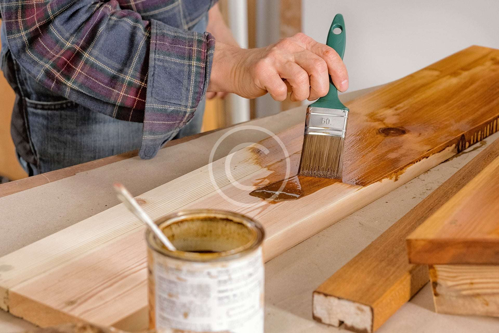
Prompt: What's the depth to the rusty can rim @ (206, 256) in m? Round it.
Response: The depth is 0.64 m.

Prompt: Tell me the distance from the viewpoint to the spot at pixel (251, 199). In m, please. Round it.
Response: 0.93 m.

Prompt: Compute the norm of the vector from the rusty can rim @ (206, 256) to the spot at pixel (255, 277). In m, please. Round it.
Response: It comes to 0.05 m.

